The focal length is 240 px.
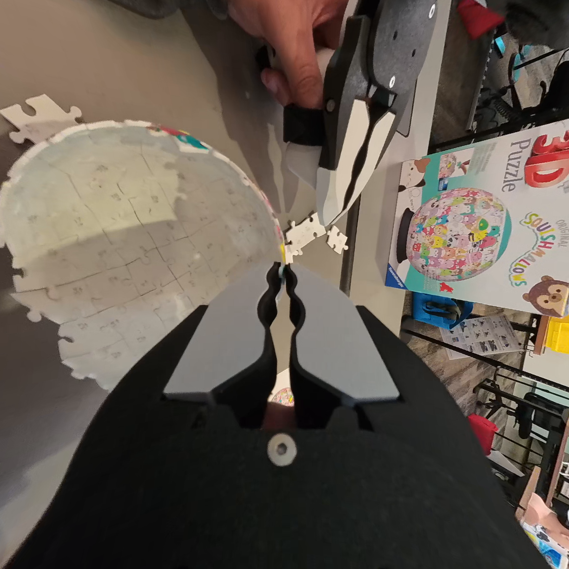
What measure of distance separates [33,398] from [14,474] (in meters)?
0.053

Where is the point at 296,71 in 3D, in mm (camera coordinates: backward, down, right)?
(-155, -138, 8)

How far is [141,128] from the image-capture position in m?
0.095

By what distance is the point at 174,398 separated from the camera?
0.204 ft

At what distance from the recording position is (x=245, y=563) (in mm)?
36

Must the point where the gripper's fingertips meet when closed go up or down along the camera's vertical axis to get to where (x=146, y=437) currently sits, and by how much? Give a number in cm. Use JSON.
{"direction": "down", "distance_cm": 4.5}

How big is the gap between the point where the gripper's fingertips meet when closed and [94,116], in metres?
0.159

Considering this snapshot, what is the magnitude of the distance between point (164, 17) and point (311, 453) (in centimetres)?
26.1

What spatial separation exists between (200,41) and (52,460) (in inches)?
12.97

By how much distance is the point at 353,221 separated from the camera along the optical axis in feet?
1.054

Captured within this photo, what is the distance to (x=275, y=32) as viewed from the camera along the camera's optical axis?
0.147m

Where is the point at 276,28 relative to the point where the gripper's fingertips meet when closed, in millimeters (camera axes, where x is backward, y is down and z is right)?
(-3, -146, -4)

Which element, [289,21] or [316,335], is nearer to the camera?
[316,335]

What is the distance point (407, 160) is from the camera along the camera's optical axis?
0.371m

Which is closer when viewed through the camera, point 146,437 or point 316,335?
point 146,437

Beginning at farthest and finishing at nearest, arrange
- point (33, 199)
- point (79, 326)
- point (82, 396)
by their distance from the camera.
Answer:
point (82, 396)
point (79, 326)
point (33, 199)

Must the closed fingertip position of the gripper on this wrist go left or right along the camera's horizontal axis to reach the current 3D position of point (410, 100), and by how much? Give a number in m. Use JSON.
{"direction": "right", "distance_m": 0.184}

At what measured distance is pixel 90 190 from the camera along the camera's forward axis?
0.123 m

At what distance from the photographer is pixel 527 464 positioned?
346.4cm

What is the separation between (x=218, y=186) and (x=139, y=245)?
0.069 meters

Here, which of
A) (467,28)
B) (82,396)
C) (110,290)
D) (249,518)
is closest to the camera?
(249,518)

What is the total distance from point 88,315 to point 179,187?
3.52 inches

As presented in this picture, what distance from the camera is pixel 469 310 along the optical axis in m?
1.850

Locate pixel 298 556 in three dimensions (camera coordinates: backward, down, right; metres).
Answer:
(-0.037, 0.042, 0.002)

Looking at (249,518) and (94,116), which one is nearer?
(249,518)

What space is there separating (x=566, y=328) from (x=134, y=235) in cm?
221.4

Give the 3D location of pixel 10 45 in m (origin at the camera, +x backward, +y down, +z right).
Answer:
(-0.131, -0.132, -0.151)
